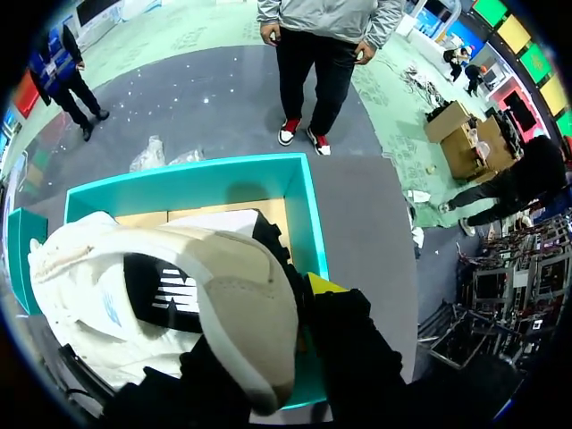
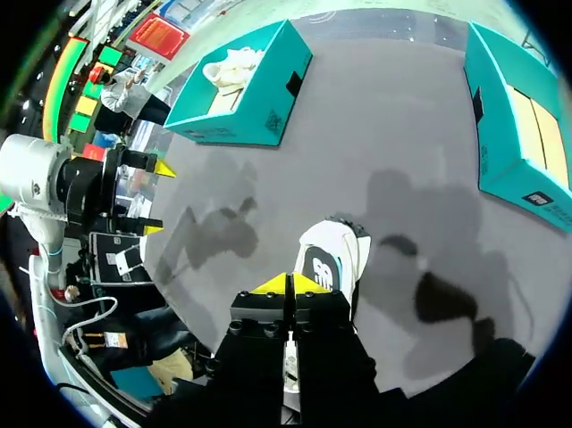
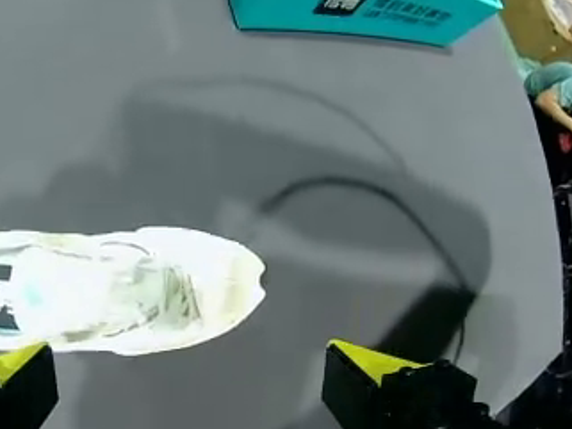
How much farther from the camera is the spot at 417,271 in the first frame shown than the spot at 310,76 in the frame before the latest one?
0.784 metres
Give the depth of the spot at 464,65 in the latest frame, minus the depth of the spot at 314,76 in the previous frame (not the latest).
0.189 metres
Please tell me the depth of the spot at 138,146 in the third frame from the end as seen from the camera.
1.053 metres
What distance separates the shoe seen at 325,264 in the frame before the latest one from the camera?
0.224 metres
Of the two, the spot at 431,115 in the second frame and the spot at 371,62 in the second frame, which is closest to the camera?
the spot at 431,115 in the second frame
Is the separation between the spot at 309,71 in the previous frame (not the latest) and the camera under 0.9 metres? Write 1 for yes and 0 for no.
1
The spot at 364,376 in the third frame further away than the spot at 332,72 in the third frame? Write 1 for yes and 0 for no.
0
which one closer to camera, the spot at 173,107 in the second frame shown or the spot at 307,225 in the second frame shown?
the spot at 307,225 in the second frame shown
